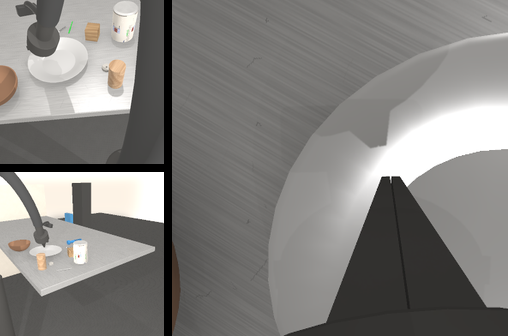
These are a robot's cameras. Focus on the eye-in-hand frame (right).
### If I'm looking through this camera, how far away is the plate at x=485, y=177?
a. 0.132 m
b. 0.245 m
a.

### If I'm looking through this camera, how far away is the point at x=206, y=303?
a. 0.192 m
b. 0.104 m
a.

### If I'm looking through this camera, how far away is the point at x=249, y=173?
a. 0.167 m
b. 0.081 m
a.

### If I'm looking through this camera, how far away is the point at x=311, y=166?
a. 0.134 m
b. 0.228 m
a.

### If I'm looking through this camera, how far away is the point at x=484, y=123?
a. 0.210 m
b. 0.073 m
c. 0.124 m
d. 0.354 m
c.

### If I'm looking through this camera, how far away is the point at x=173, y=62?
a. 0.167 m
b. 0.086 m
a.

